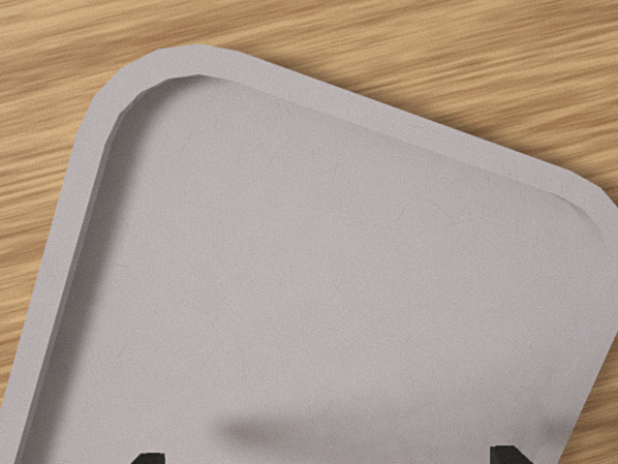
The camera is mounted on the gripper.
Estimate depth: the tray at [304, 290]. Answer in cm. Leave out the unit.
18.1
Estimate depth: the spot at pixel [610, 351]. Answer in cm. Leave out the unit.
19.5
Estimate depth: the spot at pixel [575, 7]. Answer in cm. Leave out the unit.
17.3
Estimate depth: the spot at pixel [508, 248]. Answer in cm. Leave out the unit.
18.3
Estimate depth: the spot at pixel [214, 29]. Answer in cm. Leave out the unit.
16.8
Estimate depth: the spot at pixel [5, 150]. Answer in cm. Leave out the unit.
17.1
